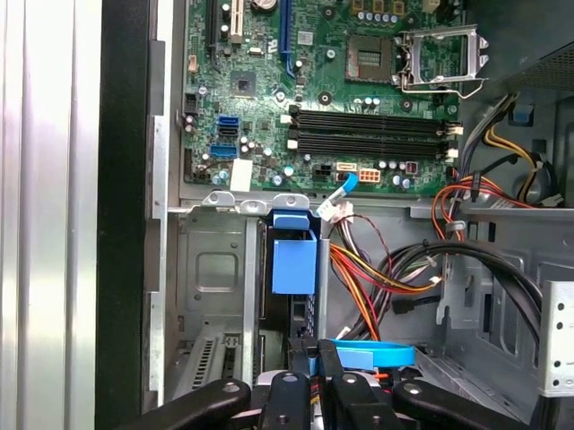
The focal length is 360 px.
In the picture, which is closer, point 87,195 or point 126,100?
point 126,100

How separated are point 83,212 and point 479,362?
358mm

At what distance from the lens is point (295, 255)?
17.1 cm

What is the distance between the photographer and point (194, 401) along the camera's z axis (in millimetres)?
98

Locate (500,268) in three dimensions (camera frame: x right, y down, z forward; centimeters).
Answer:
(15.0, 3.3, 24.5)

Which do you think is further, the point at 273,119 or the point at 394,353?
the point at 273,119

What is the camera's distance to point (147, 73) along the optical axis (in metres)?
0.147

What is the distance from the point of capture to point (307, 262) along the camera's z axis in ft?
0.565

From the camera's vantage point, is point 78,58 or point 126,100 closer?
point 126,100

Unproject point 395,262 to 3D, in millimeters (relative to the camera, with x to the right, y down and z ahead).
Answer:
(90, 34, 289)

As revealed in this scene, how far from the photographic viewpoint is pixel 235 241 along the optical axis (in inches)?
12.62

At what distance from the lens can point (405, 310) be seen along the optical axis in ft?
1.113

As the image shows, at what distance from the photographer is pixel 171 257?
0.293m

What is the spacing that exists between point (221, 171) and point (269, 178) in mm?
42

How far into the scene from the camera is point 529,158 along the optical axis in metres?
0.278

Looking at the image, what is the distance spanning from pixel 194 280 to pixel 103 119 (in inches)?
7.85

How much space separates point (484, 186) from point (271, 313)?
0.718 feet

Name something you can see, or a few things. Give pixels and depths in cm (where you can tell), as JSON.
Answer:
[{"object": "disk", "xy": [278, 310], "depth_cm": 17.5}, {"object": "flat blue cable", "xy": [372, 354]}]
